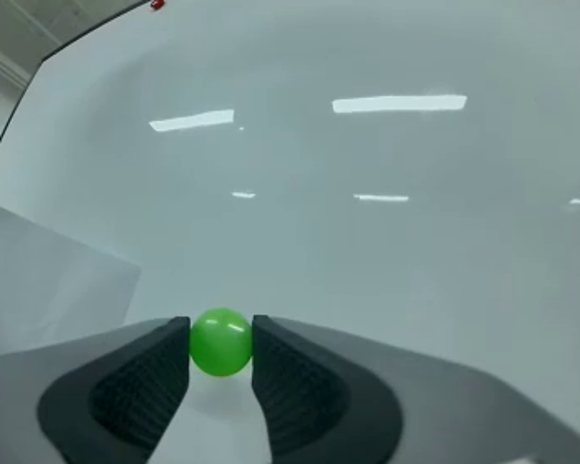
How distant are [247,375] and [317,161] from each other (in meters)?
0.151

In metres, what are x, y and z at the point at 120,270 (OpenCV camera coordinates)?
(-0.144, 0.039, 0.185)

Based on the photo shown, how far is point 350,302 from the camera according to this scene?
156 mm

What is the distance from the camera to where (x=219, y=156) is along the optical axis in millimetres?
192

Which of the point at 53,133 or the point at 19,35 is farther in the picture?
the point at 19,35

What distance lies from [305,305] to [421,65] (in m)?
0.205

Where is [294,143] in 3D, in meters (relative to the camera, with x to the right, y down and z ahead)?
(0.005, -0.066, 0.183)

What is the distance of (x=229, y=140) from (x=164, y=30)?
0.809ft

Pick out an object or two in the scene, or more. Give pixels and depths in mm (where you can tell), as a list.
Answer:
- ball [222, 340]: 113 mm
- sheet [20, 265]

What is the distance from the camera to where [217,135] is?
0.645 ft

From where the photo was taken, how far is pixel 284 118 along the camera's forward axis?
0.188m

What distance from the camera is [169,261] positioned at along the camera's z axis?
0.590 ft

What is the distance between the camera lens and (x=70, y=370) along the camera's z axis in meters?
0.048

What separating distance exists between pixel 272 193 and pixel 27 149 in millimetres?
465

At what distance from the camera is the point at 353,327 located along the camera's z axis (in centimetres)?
15.3

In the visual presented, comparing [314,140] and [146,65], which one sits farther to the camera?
[146,65]

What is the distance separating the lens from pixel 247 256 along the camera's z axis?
17.2cm

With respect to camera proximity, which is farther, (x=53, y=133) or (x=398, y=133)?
(x=53, y=133)
